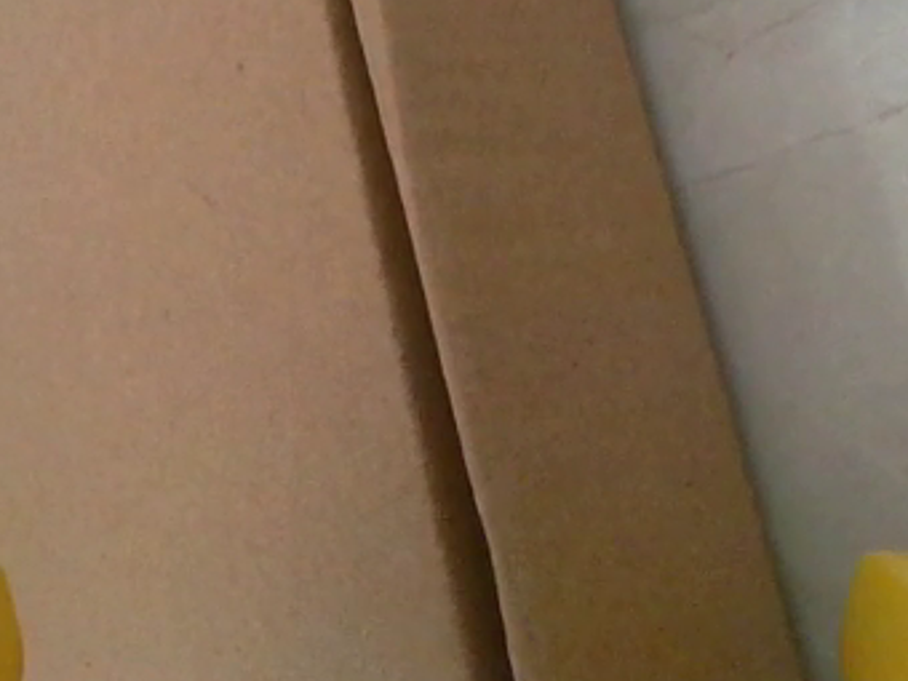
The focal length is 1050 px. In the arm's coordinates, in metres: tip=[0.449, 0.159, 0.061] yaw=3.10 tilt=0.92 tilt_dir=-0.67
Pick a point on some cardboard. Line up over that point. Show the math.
Cardboard: pixel (281, 313)
Spot straight below the gripper: (446, 606)
Offset right in the picture ≈ -0.023 m
Offset up in the picture ≈ 0.026 m
Picture right, in the arm's axes = (cos(yaw), sin(yaw)) = (cos(3.10), sin(3.10)) = (-0.999, 0.042)
Picture up, in the arm's axes = (-sin(yaw), cos(yaw)) = (-0.042, -0.999)
Move = offset right × picture right + offset up × picture up = -0.023 × (-0.999, 0.042) + 0.026 × (-0.042, -0.999) = (0.022, -0.027) m
Goal = tip + move = (0.449, 0.159) + (0.022, -0.027) = (0.471, 0.132) m
Length of the move = √(0.022² + (-0.027)²) = 0.035 m
Lined up to begin with (within 0.02 m)? 0.035 ≥ 0.02, so no
